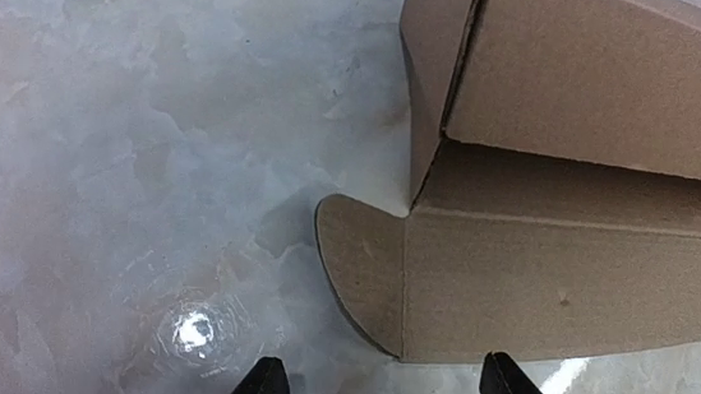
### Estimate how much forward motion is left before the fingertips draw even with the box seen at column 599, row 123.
Still 4.7cm.

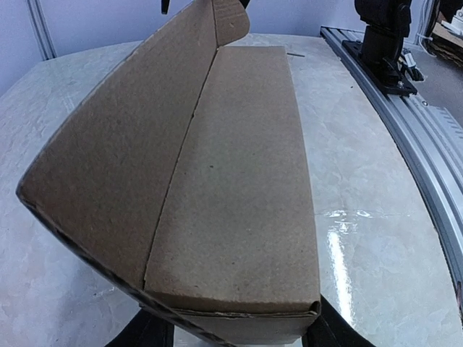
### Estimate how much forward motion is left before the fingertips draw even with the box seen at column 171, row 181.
Still 2.8cm.

